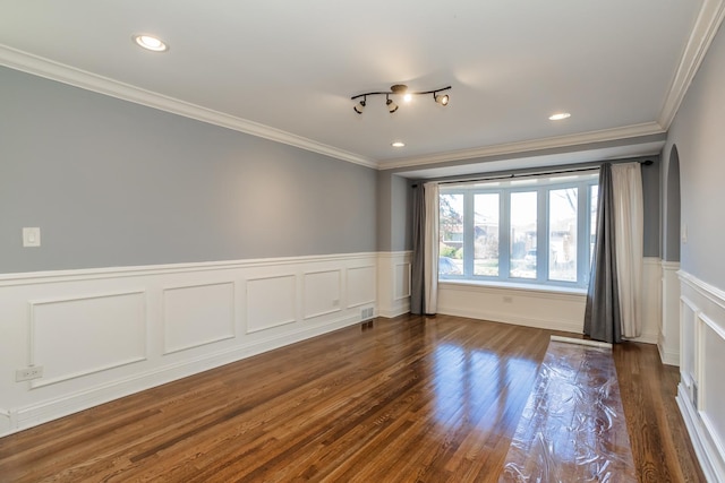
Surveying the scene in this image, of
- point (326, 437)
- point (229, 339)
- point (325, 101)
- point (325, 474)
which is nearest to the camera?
point (325, 474)

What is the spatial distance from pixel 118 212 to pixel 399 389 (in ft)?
8.85

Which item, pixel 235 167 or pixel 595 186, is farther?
pixel 595 186

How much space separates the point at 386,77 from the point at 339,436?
8.20 feet

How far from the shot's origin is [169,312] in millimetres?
3252

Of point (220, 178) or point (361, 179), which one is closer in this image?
point (220, 178)

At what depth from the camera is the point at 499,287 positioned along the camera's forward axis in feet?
18.3

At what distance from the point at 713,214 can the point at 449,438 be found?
6.52 feet

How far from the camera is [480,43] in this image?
2.21m

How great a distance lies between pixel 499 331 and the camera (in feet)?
16.4

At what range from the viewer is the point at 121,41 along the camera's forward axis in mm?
2227

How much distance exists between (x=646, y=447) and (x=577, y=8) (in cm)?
258

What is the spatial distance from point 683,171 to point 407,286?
157 inches

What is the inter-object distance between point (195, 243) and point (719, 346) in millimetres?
3780

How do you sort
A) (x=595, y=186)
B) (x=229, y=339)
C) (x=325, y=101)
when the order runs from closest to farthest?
1. (x=325, y=101)
2. (x=229, y=339)
3. (x=595, y=186)

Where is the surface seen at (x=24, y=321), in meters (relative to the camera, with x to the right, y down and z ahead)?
(-2.27, 0.54, 2.46)

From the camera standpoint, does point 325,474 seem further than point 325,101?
No

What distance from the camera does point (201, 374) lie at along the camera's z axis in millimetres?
3408

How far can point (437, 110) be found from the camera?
132 inches

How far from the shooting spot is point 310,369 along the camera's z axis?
3.54 metres

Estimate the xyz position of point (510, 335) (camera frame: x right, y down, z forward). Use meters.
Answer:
(1.94, 1.23, 4.82)

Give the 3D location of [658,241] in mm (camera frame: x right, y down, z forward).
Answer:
(3529, 0, 4375)

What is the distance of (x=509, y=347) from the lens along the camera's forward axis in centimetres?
428
